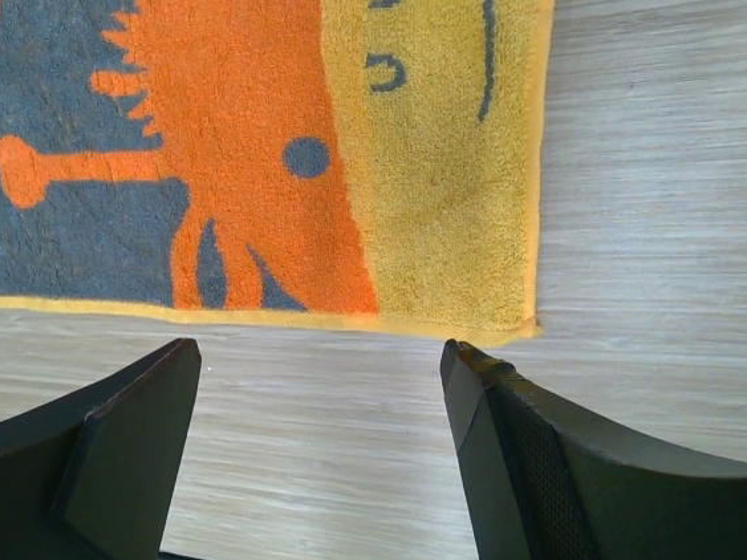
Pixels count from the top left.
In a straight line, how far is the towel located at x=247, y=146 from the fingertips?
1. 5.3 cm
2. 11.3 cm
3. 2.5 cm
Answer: 2
